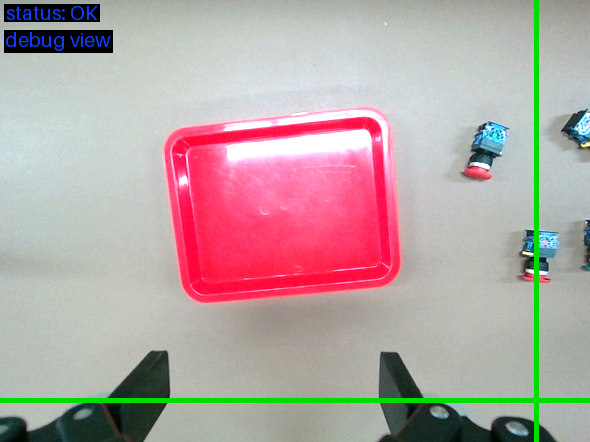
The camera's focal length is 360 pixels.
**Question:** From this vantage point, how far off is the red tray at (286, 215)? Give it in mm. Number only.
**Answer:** 553

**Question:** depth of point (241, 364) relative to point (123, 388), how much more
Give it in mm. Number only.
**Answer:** 466

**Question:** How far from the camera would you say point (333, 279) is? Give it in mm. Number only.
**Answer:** 546

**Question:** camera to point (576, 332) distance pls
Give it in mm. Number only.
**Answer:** 568

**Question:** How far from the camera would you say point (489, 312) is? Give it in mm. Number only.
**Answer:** 567

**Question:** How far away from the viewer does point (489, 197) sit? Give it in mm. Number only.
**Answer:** 548

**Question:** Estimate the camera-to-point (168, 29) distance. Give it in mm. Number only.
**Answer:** 528

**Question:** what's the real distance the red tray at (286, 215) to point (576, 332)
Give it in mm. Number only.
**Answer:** 502

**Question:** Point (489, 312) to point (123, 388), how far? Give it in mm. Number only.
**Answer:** 584

